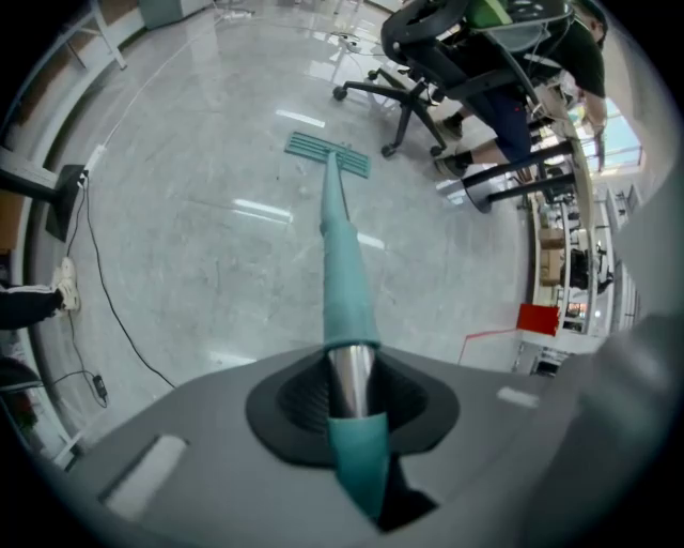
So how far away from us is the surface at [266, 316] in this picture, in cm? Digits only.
47.7
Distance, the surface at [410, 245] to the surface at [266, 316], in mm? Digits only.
633
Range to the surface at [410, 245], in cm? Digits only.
67.4
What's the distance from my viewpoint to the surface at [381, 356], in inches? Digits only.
2.9
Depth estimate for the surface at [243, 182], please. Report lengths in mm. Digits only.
431
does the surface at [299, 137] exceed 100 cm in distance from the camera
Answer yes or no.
no
